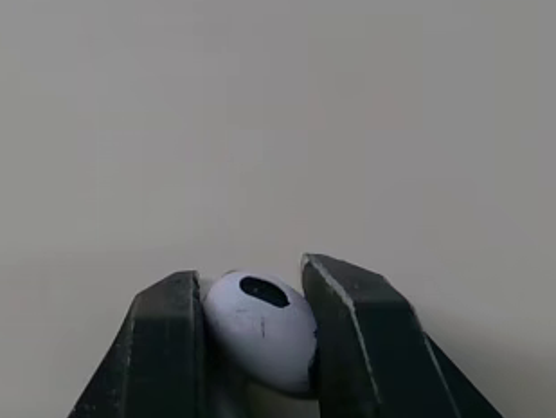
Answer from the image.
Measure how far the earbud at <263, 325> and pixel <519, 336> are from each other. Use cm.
roughly 3.9 cm
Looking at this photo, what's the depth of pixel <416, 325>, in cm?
Around 7.6 cm.
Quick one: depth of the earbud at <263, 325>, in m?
It's roughly 0.086 m from the lens.
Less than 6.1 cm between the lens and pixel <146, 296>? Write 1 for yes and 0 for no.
0
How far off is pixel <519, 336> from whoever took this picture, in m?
It's roughly 0.102 m from the lens.
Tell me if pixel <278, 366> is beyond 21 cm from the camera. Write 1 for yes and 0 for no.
0
